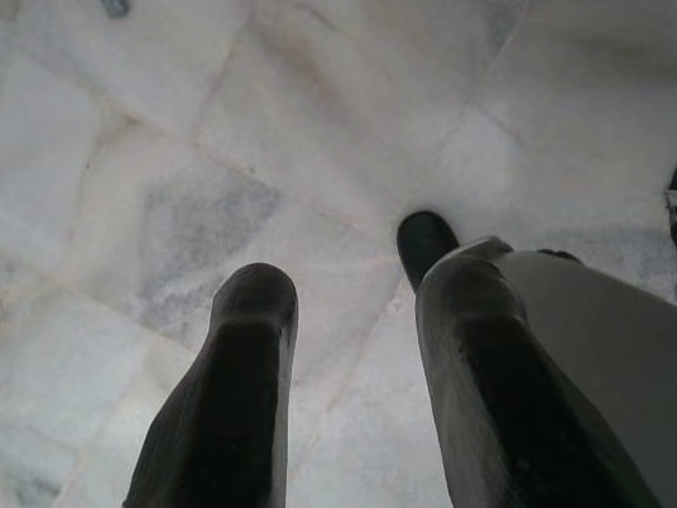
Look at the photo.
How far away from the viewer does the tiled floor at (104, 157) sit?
62.7 centimeters.
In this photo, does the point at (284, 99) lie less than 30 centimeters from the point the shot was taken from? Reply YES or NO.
NO.
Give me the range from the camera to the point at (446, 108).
58.4 centimeters.
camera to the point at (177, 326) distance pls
65.0 centimeters.
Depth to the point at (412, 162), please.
59.5 centimeters.
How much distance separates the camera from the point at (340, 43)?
58.9 centimeters.
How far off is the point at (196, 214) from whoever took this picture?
62.6 centimeters.
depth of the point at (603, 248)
59.4 centimeters.
